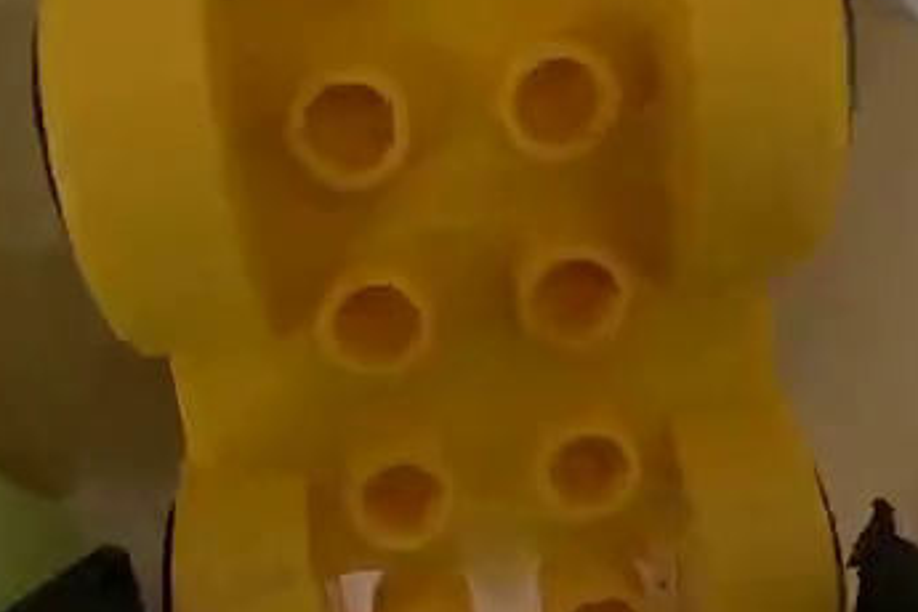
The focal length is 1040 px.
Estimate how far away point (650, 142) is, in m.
0.080
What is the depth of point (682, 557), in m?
0.090
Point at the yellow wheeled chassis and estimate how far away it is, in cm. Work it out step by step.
Location: (453, 198)
Edges: (125, 340), (771, 278)
Size in the image = √((771 − 125)² + (340 − 278)²) = 649 px
Actual size ≈ 5.1 cm
Depth = focal length × actual size ÷ size in the image = 1040 × 5.1 ÷ 649 = 8.2 cm
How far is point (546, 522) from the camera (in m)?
0.090
